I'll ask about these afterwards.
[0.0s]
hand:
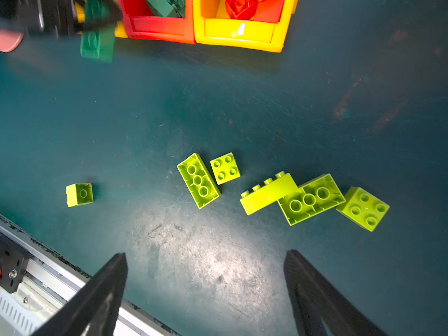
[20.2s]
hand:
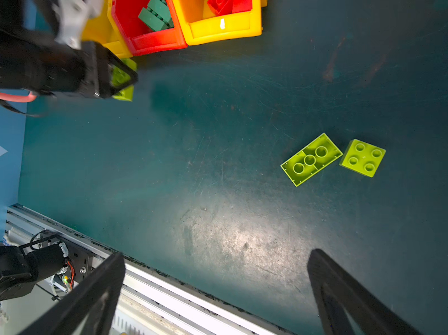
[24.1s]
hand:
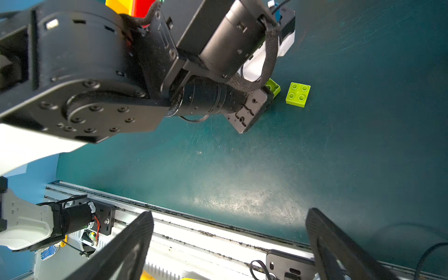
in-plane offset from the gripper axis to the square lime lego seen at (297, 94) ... 12.2 cm to the right, then 2.6 cm up
